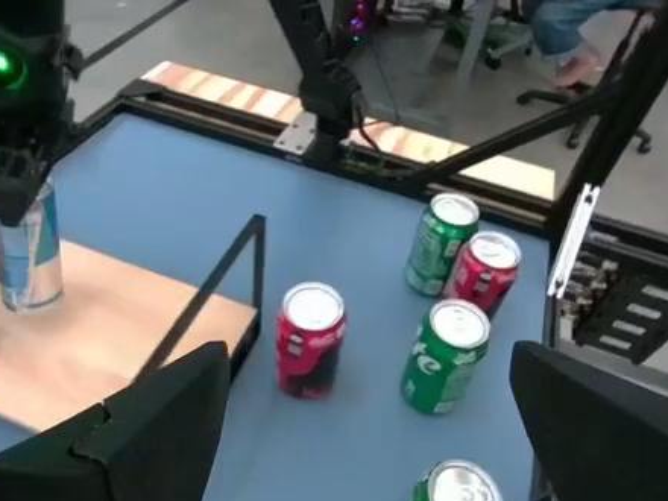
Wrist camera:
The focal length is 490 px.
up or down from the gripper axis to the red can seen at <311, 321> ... Down
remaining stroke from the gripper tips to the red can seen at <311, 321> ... 298 mm
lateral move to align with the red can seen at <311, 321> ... Left: 22 mm
